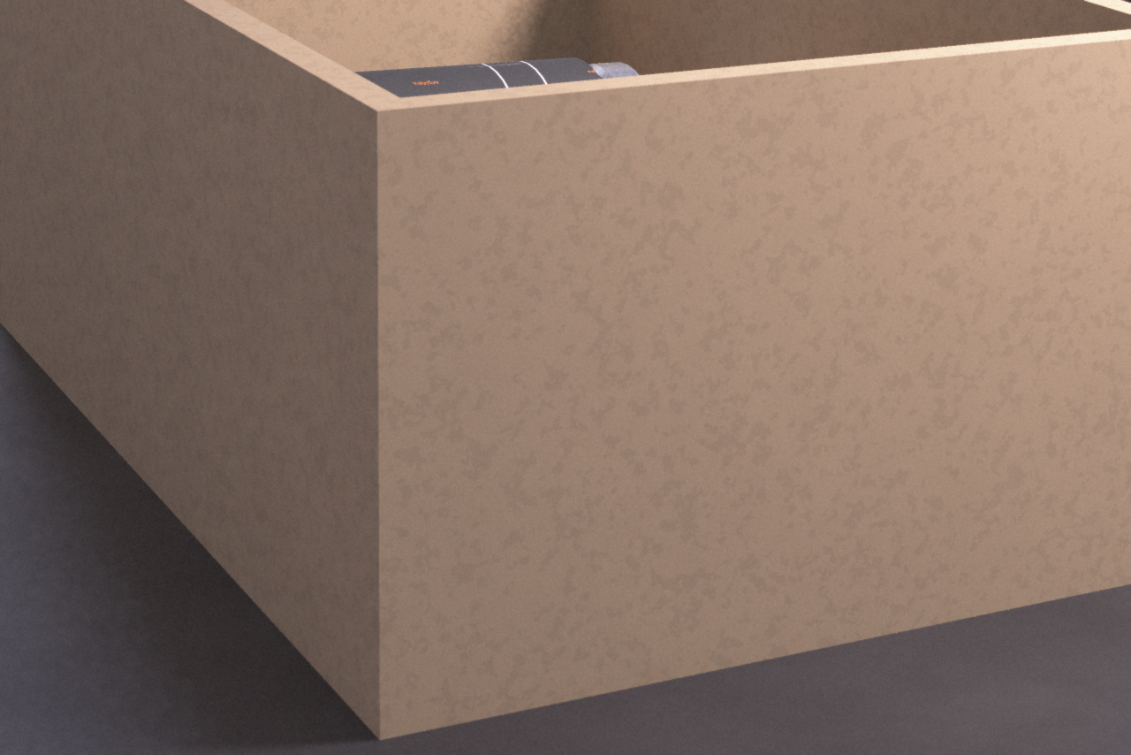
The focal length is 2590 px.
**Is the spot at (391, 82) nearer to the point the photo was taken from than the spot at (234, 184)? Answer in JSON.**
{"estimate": false}

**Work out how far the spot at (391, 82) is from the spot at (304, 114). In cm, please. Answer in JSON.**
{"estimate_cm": 20.6}

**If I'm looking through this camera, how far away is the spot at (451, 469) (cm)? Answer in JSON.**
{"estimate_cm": 66.8}

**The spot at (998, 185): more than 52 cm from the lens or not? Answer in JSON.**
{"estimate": true}

